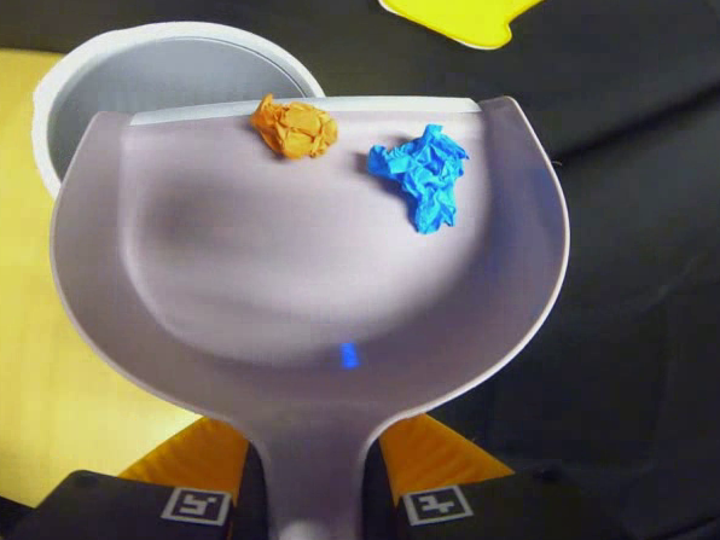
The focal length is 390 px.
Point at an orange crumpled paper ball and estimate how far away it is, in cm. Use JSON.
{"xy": [295, 126], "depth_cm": 17.7}
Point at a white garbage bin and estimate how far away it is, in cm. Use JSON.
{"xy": [141, 83], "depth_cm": 32.7}
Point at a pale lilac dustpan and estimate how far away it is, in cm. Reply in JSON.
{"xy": [311, 266], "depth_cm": 17.2}
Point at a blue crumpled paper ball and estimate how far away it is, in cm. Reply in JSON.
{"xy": [422, 173], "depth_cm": 17.1}
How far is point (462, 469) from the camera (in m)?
0.080
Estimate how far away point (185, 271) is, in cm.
17.2
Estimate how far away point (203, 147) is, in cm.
18.7
